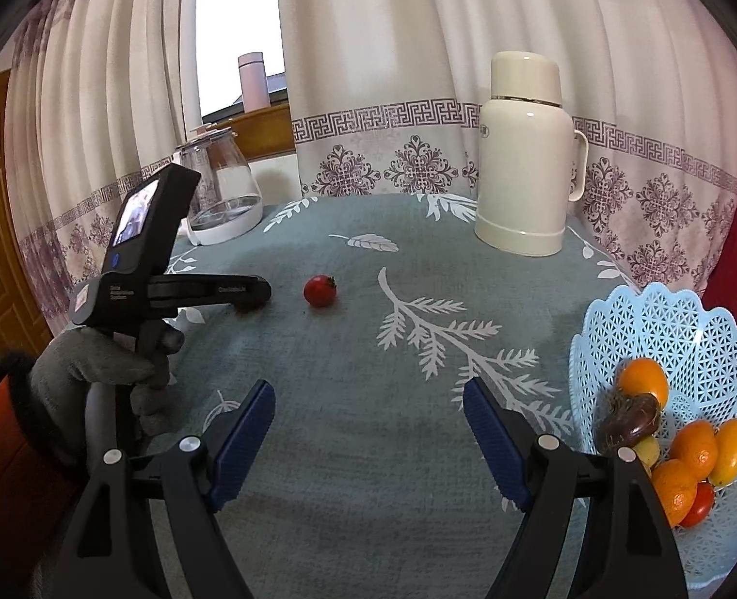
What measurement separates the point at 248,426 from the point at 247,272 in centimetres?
29.1

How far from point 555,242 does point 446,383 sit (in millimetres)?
251

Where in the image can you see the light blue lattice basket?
[663,331]

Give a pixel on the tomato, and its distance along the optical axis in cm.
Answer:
(320, 291), 26.3 cm

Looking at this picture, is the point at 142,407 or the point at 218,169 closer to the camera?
the point at 142,407

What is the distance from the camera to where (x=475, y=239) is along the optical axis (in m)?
0.36

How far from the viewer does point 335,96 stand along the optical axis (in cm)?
48.3

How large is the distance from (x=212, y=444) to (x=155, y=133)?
0.80 meters

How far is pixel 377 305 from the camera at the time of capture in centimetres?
26.2

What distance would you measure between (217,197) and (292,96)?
24.3cm

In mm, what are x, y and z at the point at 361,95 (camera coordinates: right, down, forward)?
(-13, -395, 482)

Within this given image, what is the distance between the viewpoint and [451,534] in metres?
0.10

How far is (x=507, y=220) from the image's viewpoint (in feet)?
1.03

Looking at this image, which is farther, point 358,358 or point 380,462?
point 358,358

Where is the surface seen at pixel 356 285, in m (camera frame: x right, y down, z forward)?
(-0.012, -0.014, 0.293)

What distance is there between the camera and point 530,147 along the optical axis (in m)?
0.26

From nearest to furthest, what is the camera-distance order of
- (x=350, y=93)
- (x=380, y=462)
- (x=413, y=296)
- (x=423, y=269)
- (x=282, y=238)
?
(x=380, y=462)
(x=413, y=296)
(x=423, y=269)
(x=282, y=238)
(x=350, y=93)

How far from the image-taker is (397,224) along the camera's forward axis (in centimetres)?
41.1

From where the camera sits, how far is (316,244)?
1.254 feet
